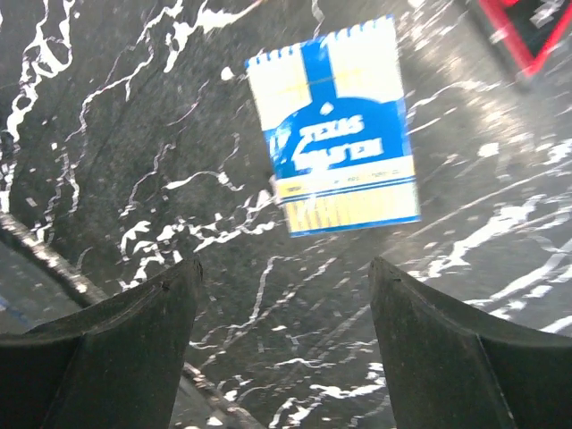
the surface at 10,118 vs the blue card box at pixel 335,125 nearer: the blue card box at pixel 335,125
the surface at 301,260 distance from lens: 21.6 cm
the blue card box at pixel 335,125–the surface at 301,260 distance: 8.9 cm
